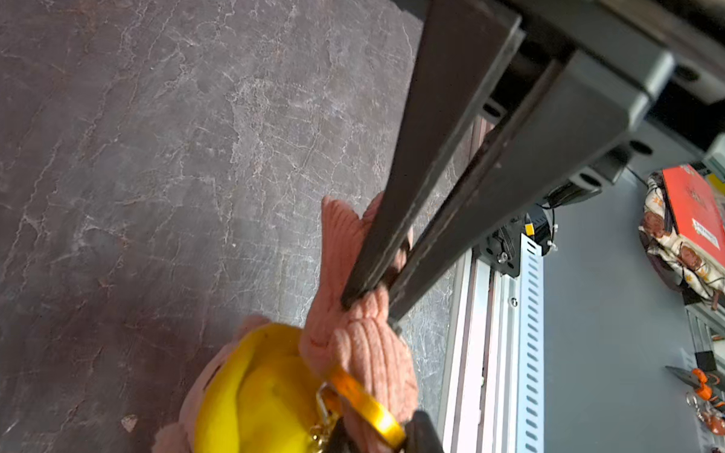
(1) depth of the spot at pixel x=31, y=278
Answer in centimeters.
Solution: 26.1
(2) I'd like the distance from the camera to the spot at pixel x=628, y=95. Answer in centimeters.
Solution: 8.2
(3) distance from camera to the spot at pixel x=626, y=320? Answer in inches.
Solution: 23.2
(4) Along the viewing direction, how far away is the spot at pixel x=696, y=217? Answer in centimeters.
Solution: 71.1
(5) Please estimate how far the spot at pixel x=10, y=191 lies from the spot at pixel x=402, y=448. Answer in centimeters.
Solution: 30.2
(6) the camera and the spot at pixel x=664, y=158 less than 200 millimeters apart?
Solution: Yes.
